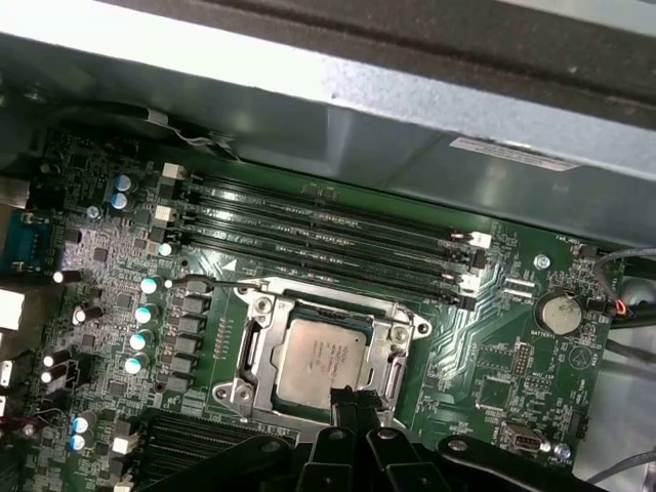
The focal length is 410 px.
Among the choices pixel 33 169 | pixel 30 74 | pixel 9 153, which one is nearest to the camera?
pixel 30 74

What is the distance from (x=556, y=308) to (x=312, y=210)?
13.2 cm

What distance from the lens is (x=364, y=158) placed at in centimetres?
14.0

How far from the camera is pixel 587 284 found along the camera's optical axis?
209 millimetres

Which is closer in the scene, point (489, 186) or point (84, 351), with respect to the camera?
point (489, 186)

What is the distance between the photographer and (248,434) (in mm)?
210

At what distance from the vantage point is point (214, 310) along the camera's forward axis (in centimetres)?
20.8

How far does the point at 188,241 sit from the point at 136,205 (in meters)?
0.033

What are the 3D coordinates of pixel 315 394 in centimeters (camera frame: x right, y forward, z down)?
(-0.6, 20.2, 7.1)

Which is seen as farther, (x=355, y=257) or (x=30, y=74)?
(x=355, y=257)

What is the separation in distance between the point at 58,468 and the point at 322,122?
0.228m

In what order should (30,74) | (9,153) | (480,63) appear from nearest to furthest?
(480,63)
(30,74)
(9,153)

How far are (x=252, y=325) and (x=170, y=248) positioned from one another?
5.6cm

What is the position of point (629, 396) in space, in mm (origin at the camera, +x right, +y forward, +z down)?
(171, 227, 82)

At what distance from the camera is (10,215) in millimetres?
194

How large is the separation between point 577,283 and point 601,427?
8.9cm

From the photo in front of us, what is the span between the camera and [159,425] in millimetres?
206

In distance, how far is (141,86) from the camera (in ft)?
0.417

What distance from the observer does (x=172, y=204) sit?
0.192 meters

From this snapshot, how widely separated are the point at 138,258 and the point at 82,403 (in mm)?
82

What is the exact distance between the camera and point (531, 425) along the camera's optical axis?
212 millimetres

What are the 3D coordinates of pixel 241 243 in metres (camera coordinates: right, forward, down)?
(-0.044, 0.205, -0.004)

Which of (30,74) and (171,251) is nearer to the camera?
(30,74)
